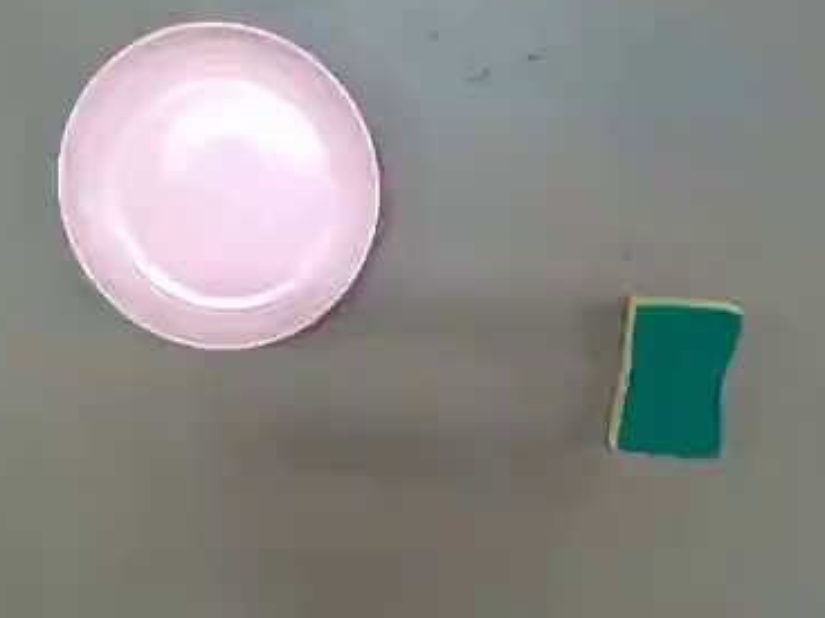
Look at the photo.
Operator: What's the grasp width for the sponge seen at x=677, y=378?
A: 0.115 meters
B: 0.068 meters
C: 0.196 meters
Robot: B
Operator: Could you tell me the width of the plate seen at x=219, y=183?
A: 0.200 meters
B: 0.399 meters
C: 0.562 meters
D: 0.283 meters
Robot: A
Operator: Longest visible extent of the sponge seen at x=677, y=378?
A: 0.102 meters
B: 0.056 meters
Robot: A
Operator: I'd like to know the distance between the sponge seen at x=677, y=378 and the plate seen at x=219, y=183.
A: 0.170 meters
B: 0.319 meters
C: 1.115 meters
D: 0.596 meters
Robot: B
